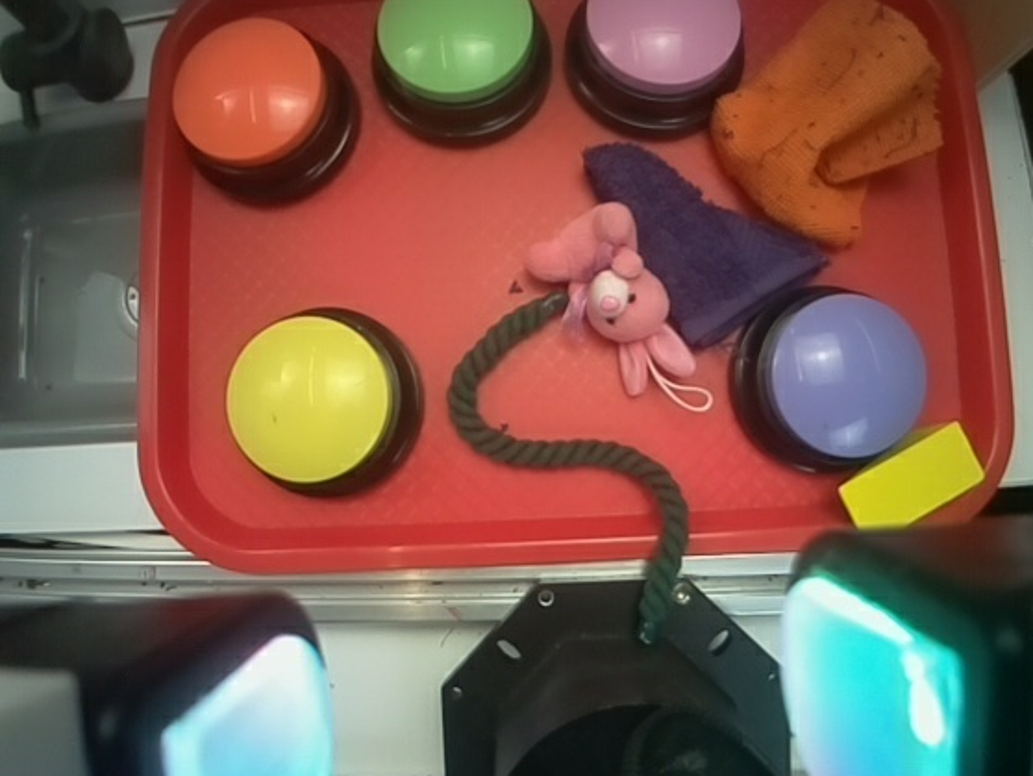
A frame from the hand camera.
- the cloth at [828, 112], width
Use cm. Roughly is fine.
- Approximately 10 centimeters.
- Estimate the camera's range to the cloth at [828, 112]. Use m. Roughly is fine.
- Approximately 0.25 meters.
